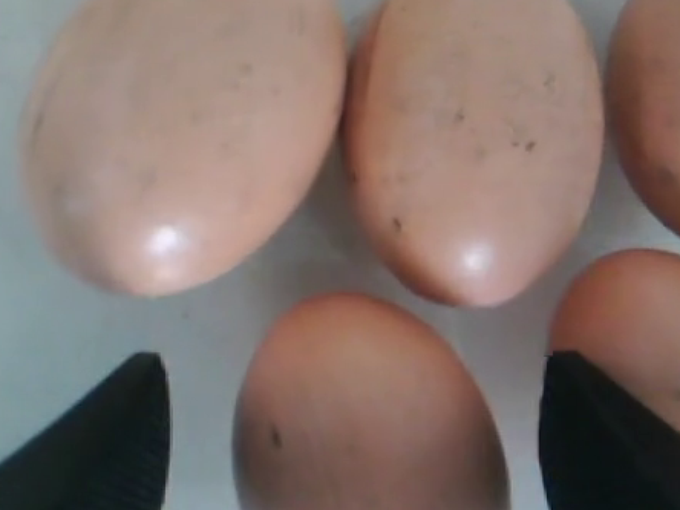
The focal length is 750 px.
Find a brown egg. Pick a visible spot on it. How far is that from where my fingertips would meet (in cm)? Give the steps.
Where the fingertips would meet: pixel (363, 402), depth ~ 12.0 cm
Brown egg: pixel (371, 463), depth ~ 10.2 cm
Forward = object depth - fingertip depth = 10.2 - 12.0 = -1.8 cm
Right of the fingertips ~ 0.1 cm
Down from the fingertips ~ 0.3 cm
Straight-line distance = sqrt(forward**2 + right**2 + down**2) = sqrt((-1.8)**2 + 0.1**2 + 0.3**2) = 1.8 cm
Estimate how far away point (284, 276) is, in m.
0.14
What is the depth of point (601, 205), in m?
0.16
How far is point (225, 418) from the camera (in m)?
0.14
